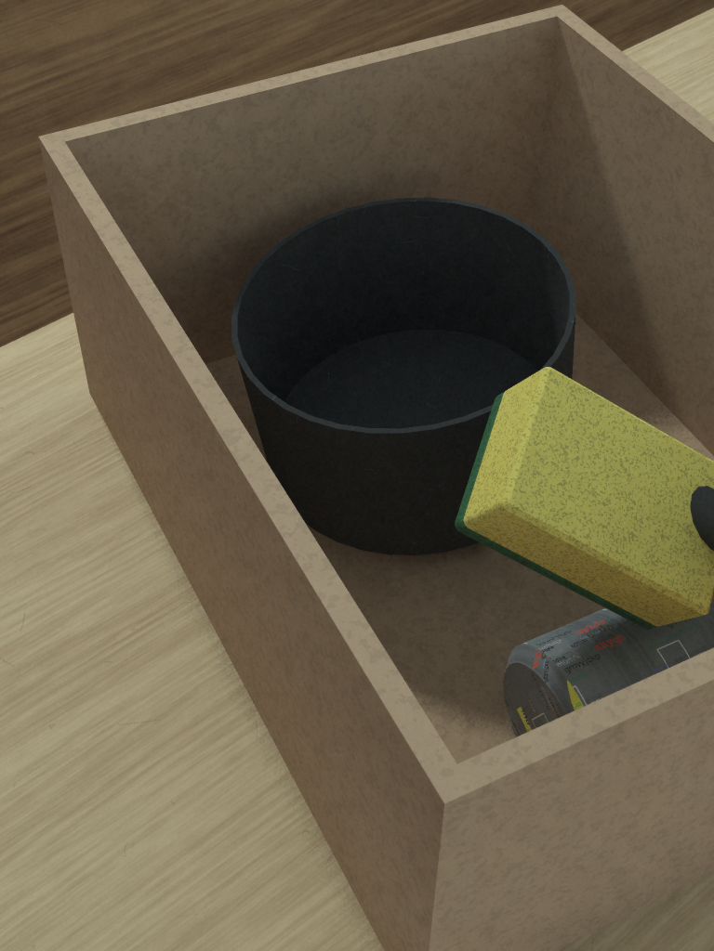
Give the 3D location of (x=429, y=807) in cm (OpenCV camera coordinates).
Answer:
(2.2, 10.2, 40.0)

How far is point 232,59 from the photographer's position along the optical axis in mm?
1172

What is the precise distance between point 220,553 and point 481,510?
0.126m

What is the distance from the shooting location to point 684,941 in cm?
53.1

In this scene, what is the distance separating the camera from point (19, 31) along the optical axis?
1015 mm

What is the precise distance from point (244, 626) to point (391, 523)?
106mm

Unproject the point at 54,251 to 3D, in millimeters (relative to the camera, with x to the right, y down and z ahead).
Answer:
(-271, -201, 1164)

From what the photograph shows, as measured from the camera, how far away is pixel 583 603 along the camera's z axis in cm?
64.6

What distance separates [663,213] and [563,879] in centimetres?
36.4

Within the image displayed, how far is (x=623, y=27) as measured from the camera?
1.531 meters

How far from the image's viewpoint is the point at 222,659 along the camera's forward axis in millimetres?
625

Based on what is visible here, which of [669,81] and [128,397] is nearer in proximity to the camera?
[128,397]

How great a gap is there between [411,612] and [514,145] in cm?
29.5

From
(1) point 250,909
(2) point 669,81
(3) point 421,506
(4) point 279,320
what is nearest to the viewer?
(1) point 250,909

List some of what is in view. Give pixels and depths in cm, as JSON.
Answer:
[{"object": "pot", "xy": [399, 358], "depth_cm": 74.6}]

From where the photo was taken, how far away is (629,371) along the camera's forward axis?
2.503 ft

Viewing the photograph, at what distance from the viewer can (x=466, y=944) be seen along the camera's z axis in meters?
0.474

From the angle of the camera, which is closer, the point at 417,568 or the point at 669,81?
the point at 417,568
